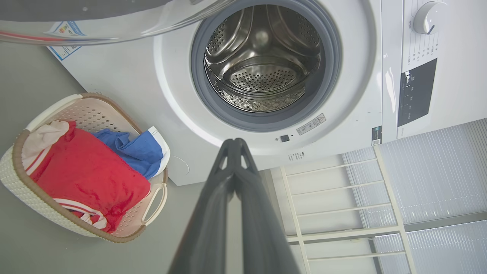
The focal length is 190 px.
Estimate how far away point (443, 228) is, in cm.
144.2
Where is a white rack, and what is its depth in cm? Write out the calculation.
Pixel: (386, 229)
Edges: (296, 231), (398, 209)
Apparent size = √((398 - 296)² + (231 - 209)²) = 104 px
Real size ≈ 93.1 cm
Depth = focal length · real size / apparent size = 190 · 93.1 / 104 = 170.1 cm
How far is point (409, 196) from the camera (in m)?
1.58
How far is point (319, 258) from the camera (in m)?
1.75
